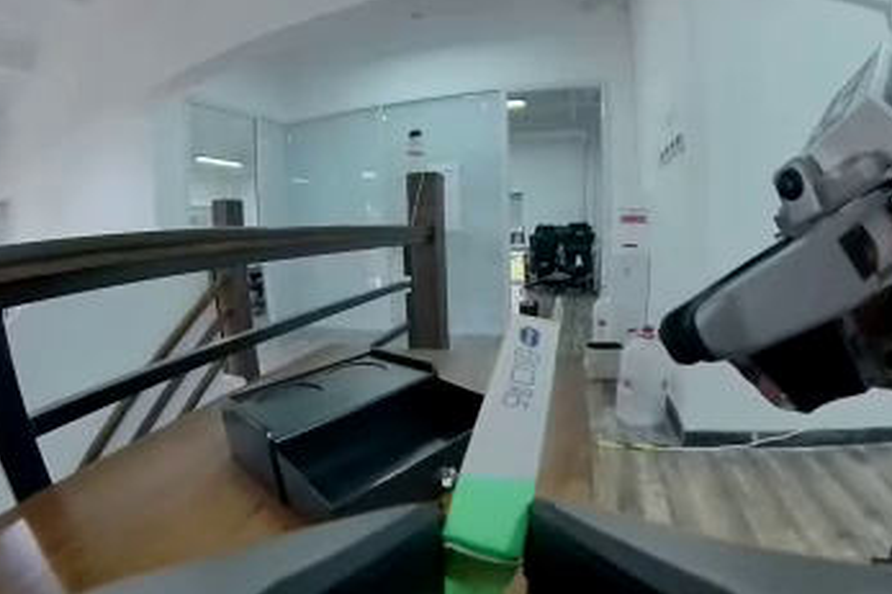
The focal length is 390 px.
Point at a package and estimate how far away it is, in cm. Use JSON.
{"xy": [505, 453], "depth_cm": 11.0}
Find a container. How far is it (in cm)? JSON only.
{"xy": [343, 433], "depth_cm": 39.4}
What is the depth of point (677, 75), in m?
1.73
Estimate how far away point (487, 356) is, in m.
0.80
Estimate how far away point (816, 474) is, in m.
1.31
